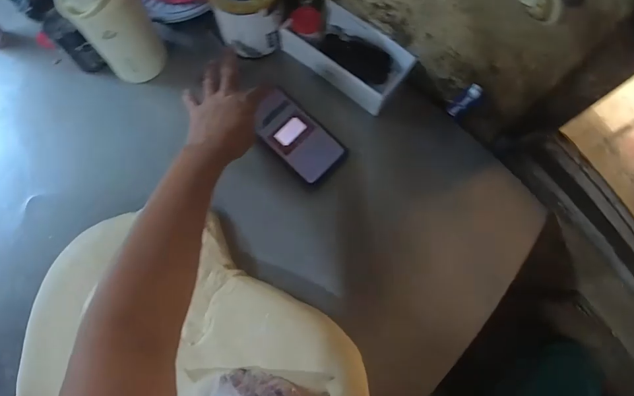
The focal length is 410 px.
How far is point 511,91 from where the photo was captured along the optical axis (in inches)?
18.81

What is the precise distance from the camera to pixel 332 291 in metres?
0.523

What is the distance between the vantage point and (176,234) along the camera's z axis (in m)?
0.345

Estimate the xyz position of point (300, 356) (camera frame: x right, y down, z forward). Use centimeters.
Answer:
(-1.4, 20.0, 48.6)

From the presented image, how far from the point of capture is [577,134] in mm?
493

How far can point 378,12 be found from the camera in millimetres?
522

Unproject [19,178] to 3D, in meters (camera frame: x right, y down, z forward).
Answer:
(-0.481, -0.031, 0.534)

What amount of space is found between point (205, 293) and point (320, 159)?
9.35 inches

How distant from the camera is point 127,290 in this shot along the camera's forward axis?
0.278 metres

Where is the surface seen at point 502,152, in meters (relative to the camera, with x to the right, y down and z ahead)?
(0.294, -0.068, 0.586)

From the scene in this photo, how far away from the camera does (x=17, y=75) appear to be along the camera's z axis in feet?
1.867

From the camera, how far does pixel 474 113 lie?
568 millimetres

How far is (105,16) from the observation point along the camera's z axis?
1.366 ft
